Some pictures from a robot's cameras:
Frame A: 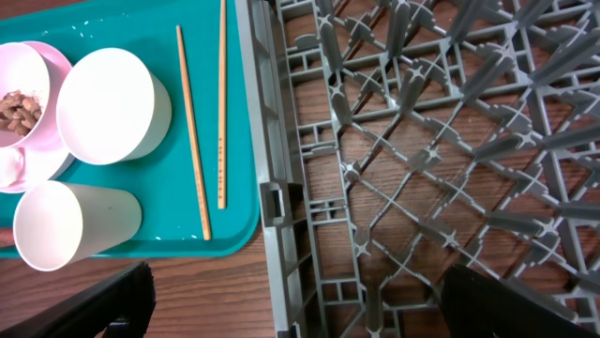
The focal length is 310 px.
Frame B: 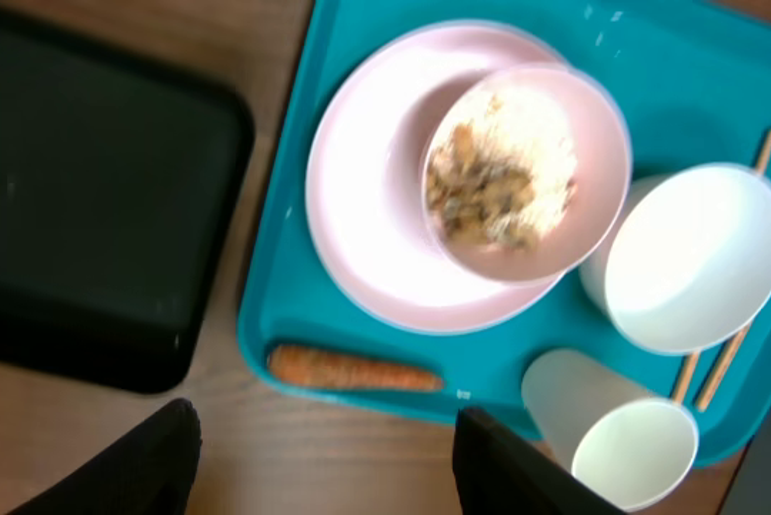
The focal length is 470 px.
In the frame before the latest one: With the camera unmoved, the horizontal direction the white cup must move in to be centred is right.
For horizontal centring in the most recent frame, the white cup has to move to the left.
